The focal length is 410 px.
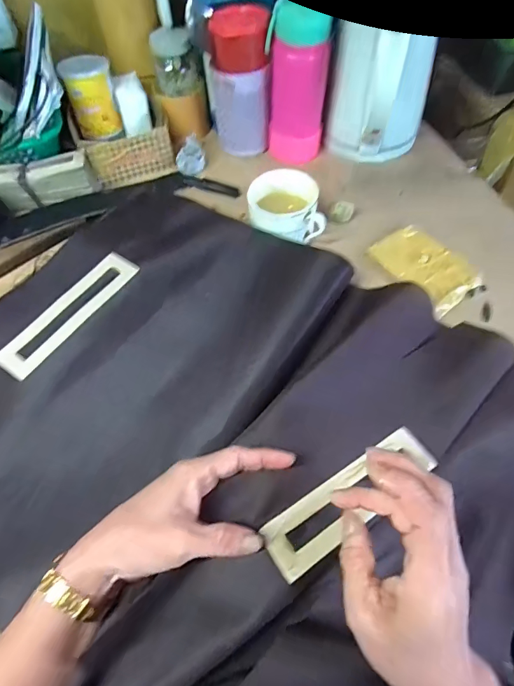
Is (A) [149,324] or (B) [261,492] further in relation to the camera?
(A) [149,324]

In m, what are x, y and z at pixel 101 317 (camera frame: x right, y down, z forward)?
(-0.159, -0.026, 0.415)

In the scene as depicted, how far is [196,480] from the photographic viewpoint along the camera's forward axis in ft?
0.98

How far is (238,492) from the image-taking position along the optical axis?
318 mm

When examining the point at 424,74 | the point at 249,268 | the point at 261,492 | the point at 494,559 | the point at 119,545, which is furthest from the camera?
the point at 424,74

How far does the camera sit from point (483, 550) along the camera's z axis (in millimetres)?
365

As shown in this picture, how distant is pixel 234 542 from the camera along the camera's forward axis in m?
0.28

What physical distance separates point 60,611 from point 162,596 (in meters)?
0.07

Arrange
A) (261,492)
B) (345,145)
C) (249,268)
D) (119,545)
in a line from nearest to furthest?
(119,545)
(261,492)
(249,268)
(345,145)

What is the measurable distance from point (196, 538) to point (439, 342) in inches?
11.96

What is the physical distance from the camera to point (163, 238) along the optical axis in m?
0.49

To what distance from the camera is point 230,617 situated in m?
0.28

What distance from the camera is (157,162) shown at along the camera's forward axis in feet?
2.06

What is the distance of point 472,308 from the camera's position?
18.47 inches

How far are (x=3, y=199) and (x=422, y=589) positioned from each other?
2.166ft

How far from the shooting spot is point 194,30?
568mm

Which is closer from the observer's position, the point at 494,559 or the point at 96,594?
the point at 96,594

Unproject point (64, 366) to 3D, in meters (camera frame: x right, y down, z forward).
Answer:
(-0.186, 0.023, 0.392)

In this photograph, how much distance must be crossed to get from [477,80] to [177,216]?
640 millimetres

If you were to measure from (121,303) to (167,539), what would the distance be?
0.25m

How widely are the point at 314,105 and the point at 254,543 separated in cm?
57.4

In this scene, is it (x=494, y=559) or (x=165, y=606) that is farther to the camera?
(x=494, y=559)

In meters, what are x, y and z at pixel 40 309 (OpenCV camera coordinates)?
(-0.221, -0.034, 0.414)
